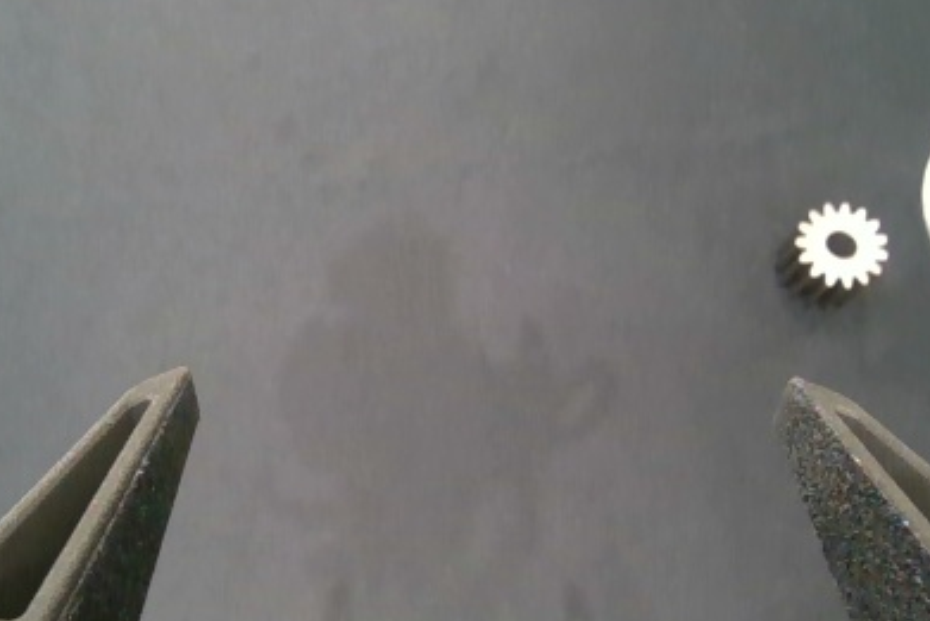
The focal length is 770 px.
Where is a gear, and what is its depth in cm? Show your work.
Location: (838, 253)
Edges: (812, 297), (861, 209)
Span in the image = sqrt((861 - 812)^2 + (297 - 209)^2) = 101 px
Actual span ≈ 4.6 cm
Depth = focal length * actual span / span in the image = 770 * 4.6 / 101 = 35.1 cm
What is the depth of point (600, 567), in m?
0.352
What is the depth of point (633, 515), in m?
0.357
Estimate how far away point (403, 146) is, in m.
0.402
